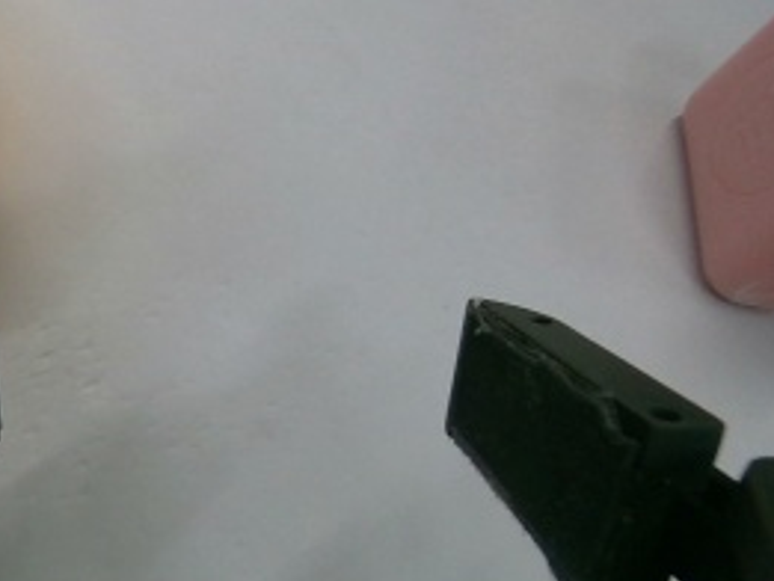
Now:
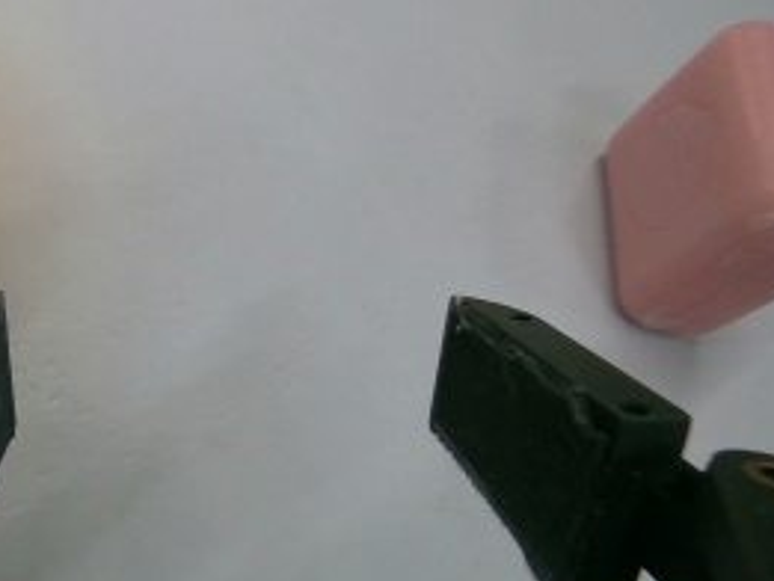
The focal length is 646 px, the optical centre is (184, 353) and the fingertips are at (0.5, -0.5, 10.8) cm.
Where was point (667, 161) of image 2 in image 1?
[767, 117]
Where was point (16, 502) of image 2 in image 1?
[53, 494]
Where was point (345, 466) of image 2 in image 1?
[404, 456]
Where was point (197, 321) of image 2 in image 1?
[242, 301]
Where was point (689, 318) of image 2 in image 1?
out of view
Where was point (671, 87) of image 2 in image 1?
[764, 36]
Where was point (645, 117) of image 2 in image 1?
[736, 70]
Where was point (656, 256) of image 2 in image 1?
[747, 224]
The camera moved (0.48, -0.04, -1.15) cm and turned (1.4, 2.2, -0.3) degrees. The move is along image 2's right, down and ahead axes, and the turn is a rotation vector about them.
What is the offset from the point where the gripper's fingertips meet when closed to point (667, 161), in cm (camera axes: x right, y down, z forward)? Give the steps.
Same point in image 1: (767, 117)
Lens distortion: small
Without the rotation = (767, 117) rotated by (-1.4, -2.2, 0.3) degrees = (720, 145)
Parallax in x = 720 − 667 = 53 px
Pixels from centre = 720 − 184 = 536 px
Depth = (focal length × move right − pixels from centre × move ahead) ÷ parallax = (646 × 0.48 − 536 × (-1.15)) ÷ 53 = (310.08 − (-616.4)) ÷ 53 = 926.48 ÷ 53 = 17.5 cm
Right of the camera ≈ 13.2 cm
Down from the camera ≈ -5.3 cm
From the fingertips = (right, down, depth) − fingertips = (13.2, -5.3, 17.5) − (0.5, -0.5, 10.8) = (12.7, -4.8, 6.7) cm
Is that point where the fingertips would close? no
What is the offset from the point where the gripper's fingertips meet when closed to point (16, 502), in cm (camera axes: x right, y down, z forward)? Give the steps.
Same point in image 1: (53, 494)
Lens distortion: small
Without the rotation = (53, 494) rotated by (-1.4, -2.2, 0.3) degrees = (25, 511)
Parallax in x = 25 − 16 = 9 px, too small to triangulate
Depth by eye ≈ 14.2 cm
Right of the camera = (x − centre x) × depth ÷ focal length = (16 − 184) × 14.2 ÷ 646 = -3.7 cm
Down from the camera = (y − centre y) × depth ÷ focal length = (502 − 353) × 14.2 ÷ 646 = 3.3 cm
From the fingertips = (right, down, depth) − fingertips = (-3.7, 3.3, 14.2) − (0.5, -0.5, 10.8) = (-4.2, 3.8, 3.4) cm
Is that point where the fingertips would close? no
